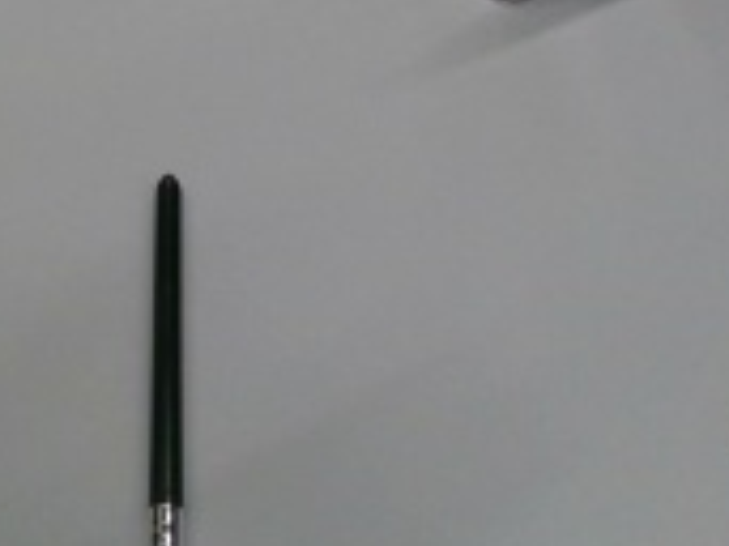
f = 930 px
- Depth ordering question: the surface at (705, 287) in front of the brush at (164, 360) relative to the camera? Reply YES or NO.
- NO
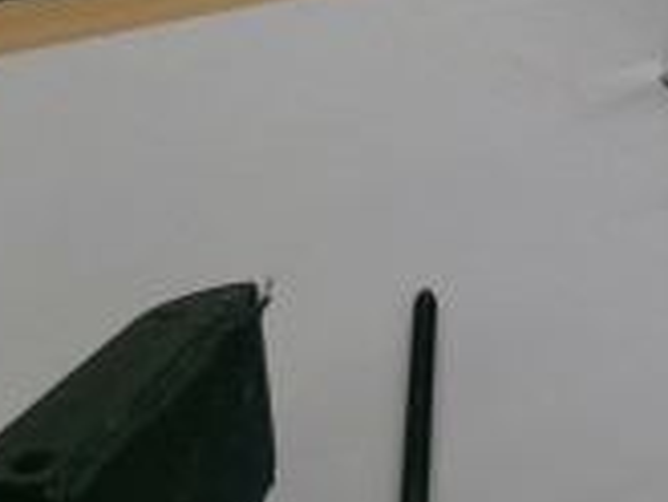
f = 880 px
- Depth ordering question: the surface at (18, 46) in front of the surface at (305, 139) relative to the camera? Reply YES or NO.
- NO
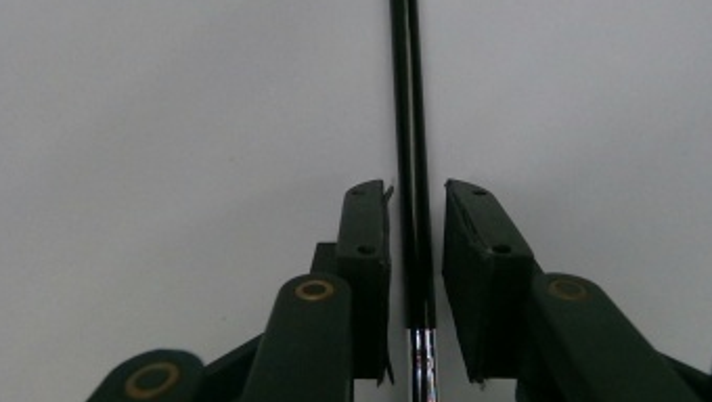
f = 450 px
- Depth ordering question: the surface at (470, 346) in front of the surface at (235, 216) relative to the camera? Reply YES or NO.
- YES
